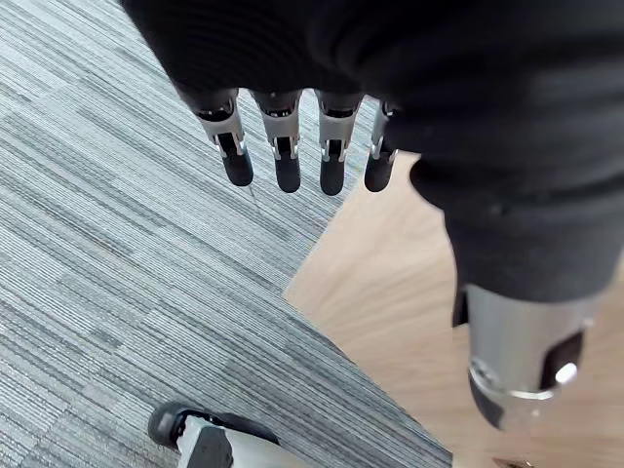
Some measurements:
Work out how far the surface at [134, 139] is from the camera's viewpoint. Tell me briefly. From where the picture was taken, the surface at [134, 139] is about 63.2 centimeters away.
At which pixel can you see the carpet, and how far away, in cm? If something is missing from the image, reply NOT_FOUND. [116, 244], 51.7 centimeters
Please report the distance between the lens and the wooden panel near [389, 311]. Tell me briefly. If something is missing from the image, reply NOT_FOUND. The wooden panel near [389, 311] sits 35.4 centimeters from the camera.
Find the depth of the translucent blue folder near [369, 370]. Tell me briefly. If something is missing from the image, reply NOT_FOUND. NOT_FOUND
